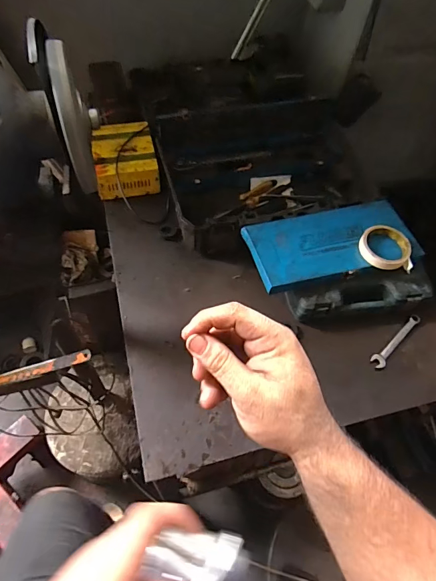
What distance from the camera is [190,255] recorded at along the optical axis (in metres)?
0.80

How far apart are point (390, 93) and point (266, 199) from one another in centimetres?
56.6

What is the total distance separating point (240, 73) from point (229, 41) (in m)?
0.24

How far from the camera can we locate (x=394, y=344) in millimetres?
732

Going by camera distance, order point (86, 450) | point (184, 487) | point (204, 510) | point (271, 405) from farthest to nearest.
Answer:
point (204, 510)
point (86, 450)
point (184, 487)
point (271, 405)

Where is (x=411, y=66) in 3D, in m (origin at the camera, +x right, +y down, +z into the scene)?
(0.521, -0.604, 1.044)

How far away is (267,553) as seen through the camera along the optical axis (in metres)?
1.18

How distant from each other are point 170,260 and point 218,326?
1.682 ft

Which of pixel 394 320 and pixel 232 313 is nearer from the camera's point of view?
pixel 232 313

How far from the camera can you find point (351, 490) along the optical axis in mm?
270

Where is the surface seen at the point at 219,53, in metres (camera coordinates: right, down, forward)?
(0.003, -0.748, 1.220)

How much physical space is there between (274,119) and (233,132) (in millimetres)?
104

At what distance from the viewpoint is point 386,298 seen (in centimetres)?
73.6

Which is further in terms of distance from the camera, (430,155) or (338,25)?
(430,155)

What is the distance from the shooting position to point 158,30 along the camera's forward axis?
1151 millimetres

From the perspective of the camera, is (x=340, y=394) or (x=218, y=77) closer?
(x=340, y=394)

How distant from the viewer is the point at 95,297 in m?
1.20

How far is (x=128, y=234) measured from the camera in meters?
0.79

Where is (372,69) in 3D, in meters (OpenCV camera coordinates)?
(0.417, -0.600, 1.049)

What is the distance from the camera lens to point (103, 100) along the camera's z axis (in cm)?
102.1

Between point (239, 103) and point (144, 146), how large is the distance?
247 mm

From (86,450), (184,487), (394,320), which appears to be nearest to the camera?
(394,320)

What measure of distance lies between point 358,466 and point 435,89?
1.19 metres
